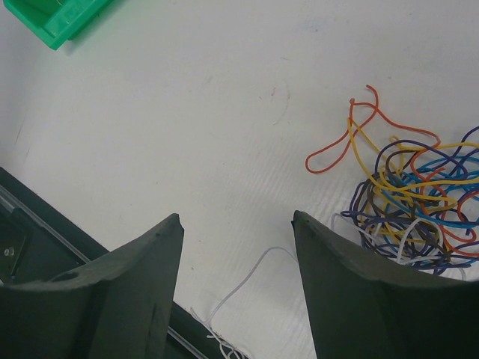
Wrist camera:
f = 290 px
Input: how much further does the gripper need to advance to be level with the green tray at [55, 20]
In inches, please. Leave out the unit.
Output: 12.7
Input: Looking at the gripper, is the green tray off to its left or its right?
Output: left
